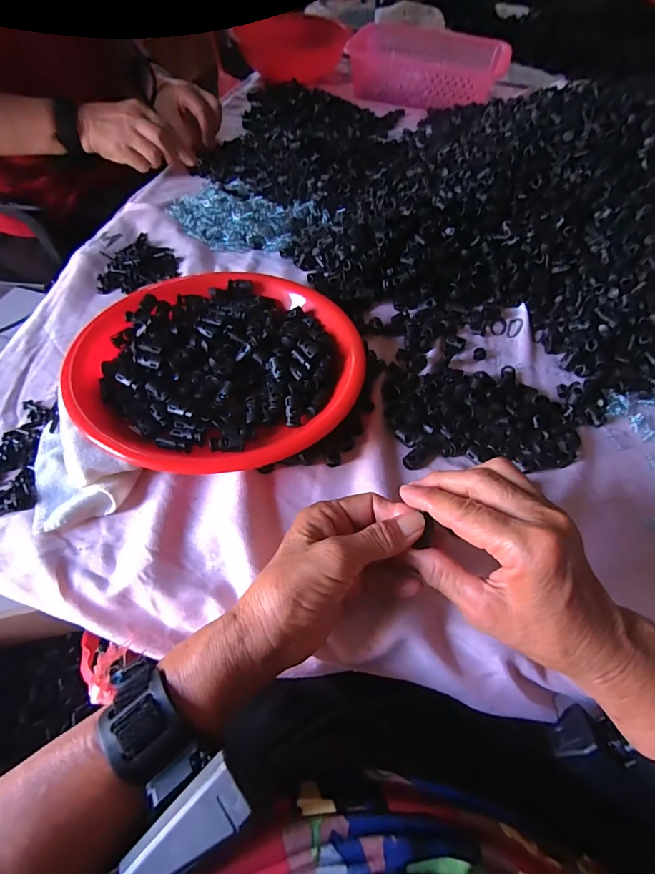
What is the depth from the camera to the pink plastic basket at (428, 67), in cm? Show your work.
Opposite edges: (344, 48), (507, 72)
Real size across the view ≈ 33.0 cm
Size in pixels = √((507 - 344)² + (72 - 48)²) = 165 px
Focal length ≈ 400 px
Depth = focal length × real size / size in pixels = 400 × 33.0 / 165 = 80.0 cm
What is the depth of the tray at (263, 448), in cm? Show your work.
Opposite edges: (60, 387), (365, 360)
Real size across the view ≈ 28.6 cm
Size in pixels = √((365 - 60)² + (387 - 360)²) = 306 px
Depth = focal length × real size / size in pixels = 400 × 28.6 / 306 = 37.4 cm
